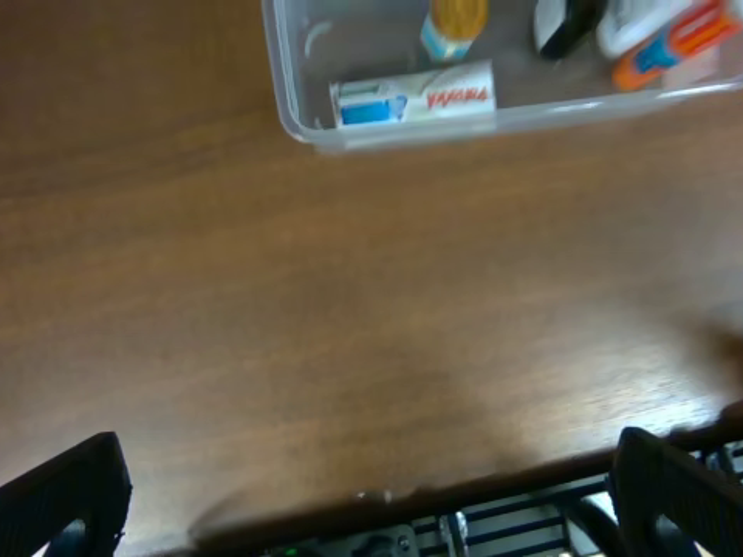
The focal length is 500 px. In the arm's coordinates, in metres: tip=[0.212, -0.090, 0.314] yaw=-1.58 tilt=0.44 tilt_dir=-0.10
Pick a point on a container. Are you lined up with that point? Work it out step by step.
Container: pixel (344, 41)
Going straight down, the gripper lands at: (356, 313)
Error right in the image ~ -0.012 m
Error up in the image ~ 0.225 m
Image right, in the arm's axes = (cos(yaw), sin(yaw)) = (cos(-1.58), sin(-1.58)) = (-0.009, -1.000)
Image up, in the arm's axes = (-sin(yaw), cos(yaw)) = (1.000, -0.009)
Move = error right * image right + error up * image up = -0.012 * (-0.009, -1.000) + 0.225 * (1.000, -0.009) = (0.225, 0.010) m
New position = tip + move = (0.212, -0.090) + (0.225, 0.010) = (0.437, -0.080) m
Distance to move = sqrt(0.225**2 + 0.010**2) = 0.225 m
Lined up (within 0.02 m)? 0.225 >= 0.02, so no
